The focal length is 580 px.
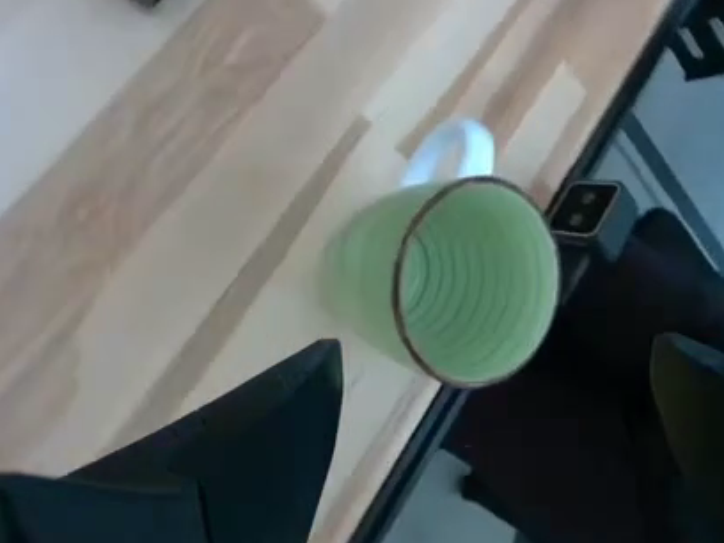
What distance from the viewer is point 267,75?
297 mm

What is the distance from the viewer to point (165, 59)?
276 mm

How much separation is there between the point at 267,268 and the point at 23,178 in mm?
109

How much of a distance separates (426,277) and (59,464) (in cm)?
19.2

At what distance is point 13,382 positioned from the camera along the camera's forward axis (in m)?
0.261

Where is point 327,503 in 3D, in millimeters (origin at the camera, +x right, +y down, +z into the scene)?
(-19, 131, 332)

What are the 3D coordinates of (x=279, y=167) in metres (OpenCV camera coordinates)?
(-0.042, -0.054, 0.304)

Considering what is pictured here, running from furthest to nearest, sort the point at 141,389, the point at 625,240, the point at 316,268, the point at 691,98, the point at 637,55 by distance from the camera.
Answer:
the point at 691,98
the point at 637,55
the point at 625,240
the point at 316,268
the point at 141,389

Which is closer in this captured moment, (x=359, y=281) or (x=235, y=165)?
(x=359, y=281)

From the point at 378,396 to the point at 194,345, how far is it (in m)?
0.110

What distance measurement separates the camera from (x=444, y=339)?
28.8 cm

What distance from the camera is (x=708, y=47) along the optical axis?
0.657 m

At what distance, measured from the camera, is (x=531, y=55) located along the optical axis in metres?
0.375

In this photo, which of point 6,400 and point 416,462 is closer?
point 6,400

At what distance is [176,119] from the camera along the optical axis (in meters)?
0.280

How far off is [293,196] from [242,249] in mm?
38

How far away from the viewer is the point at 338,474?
0.333 metres

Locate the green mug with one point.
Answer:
(456, 275)
